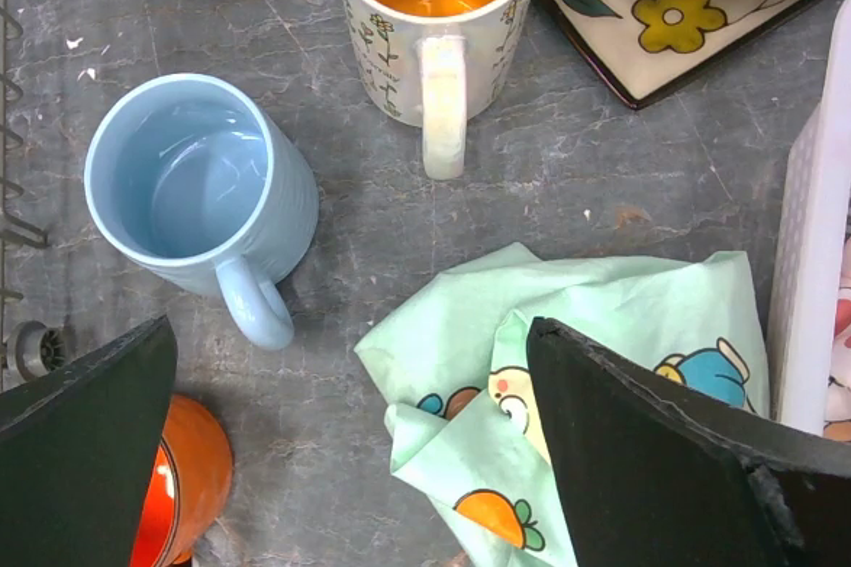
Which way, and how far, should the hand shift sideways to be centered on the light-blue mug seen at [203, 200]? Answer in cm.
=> Laterally, the light-blue mug seen at [203, 200] lies away from the gripper tips by 8.7 centimetres left.
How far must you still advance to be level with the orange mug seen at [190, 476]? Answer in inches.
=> The gripper's remaining advance to be level with the orange mug seen at [190, 476] is 0.7 inches.
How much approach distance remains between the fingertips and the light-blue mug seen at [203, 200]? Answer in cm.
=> Only counting the approach direction, the light-blue mug seen at [203, 200] is forward of the fingertip plane by 17.5 centimetres.
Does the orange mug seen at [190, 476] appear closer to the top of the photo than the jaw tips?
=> No.
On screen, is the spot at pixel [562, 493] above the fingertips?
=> No.
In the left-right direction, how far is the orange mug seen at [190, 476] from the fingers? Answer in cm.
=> The lateral shift required before the jaws line up with the orange mug seen at [190, 476] is 7.1 centimetres left.
